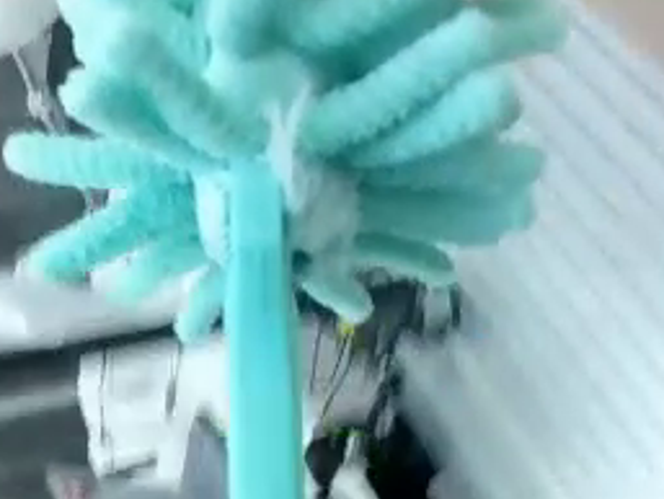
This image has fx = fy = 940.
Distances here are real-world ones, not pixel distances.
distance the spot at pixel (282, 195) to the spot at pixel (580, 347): 61.2 centimeters
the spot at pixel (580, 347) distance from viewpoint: 70.6 centimeters
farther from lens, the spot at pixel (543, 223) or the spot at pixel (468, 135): The spot at pixel (543, 223)
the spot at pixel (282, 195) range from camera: 13.4 centimeters
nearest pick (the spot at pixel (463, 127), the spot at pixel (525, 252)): The spot at pixel (463, 127)
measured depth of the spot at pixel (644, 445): 65.9 centimeters
